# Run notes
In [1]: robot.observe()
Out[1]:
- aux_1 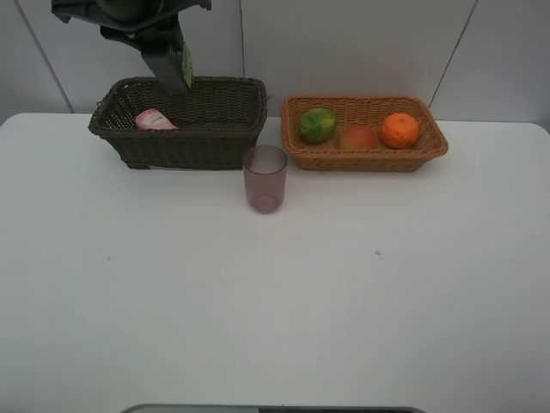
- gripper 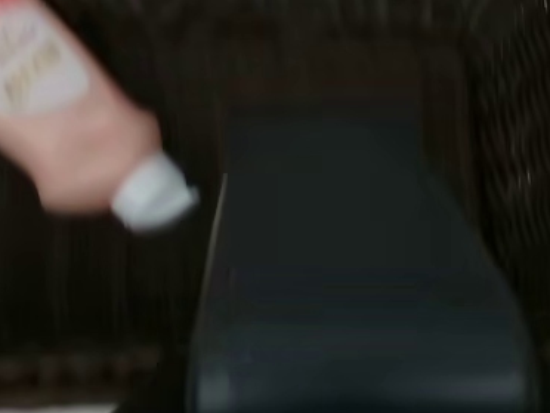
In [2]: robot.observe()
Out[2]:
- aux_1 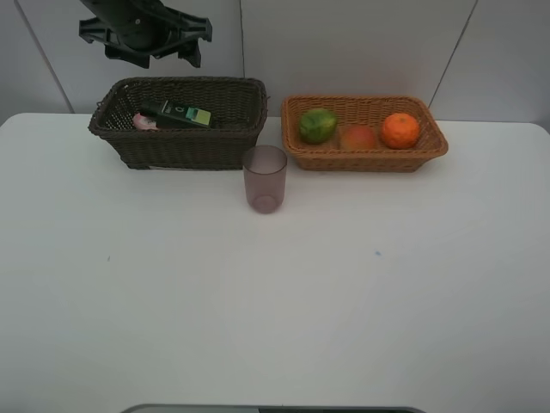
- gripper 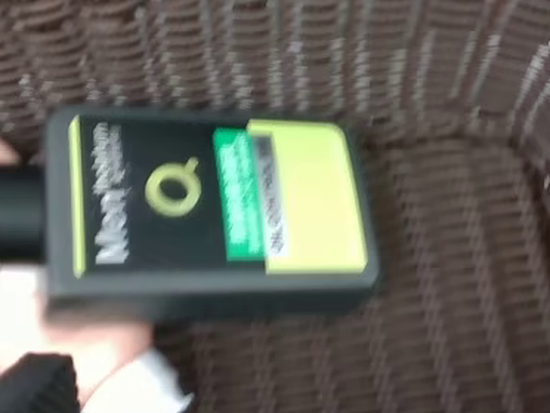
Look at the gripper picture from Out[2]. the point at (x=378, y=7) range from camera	28.2 cm.
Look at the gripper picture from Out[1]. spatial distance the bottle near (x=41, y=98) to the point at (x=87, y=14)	6.0 cm.
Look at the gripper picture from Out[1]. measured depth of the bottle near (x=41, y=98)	34.1 cm.
